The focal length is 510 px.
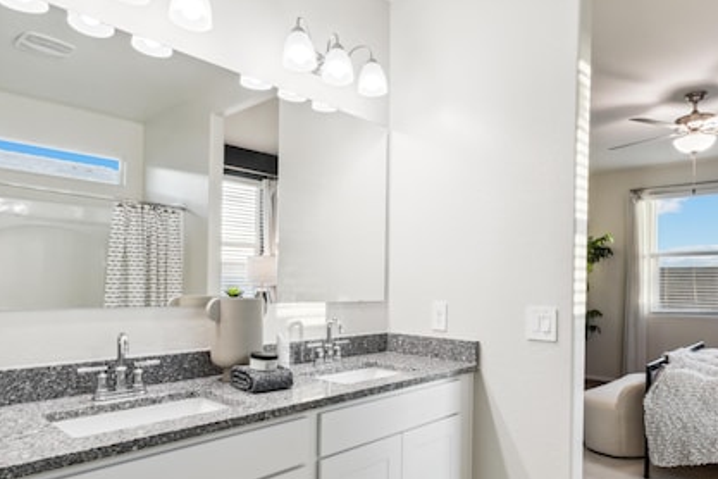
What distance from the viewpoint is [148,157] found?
1.74m

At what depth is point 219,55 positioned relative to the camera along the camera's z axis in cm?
195

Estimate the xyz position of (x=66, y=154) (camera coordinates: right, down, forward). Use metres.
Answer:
(-0.86, -0.25, 1.61)

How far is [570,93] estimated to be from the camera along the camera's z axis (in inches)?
74.8

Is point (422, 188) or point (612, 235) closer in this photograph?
point (422, 188)

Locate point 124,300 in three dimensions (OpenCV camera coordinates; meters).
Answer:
(-0.74, 0.20, 1.67)

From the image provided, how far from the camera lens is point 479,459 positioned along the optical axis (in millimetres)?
2057

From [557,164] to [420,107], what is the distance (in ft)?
2.49

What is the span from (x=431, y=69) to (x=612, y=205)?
15.1 feet

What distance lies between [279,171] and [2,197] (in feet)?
3.10

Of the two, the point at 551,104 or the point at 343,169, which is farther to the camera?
the point at 343,169

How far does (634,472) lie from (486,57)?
2611 mm

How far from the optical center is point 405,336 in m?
2.39

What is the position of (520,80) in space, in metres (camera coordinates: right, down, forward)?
(0.65, -0.63, 2.06)

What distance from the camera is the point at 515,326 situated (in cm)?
199

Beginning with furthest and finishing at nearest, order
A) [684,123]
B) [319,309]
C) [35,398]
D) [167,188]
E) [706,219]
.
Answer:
[706,219] > [684,123] > [319,309] > [167,188] > [35,398]

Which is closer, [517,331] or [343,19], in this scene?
[517,331]

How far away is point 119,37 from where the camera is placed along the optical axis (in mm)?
1720

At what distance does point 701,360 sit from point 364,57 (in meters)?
3.08

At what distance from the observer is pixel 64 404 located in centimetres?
145

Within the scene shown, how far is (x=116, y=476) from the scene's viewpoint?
1.10 meters

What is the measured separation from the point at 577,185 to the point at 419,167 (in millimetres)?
764

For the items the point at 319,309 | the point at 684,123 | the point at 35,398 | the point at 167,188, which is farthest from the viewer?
the point at 684,123
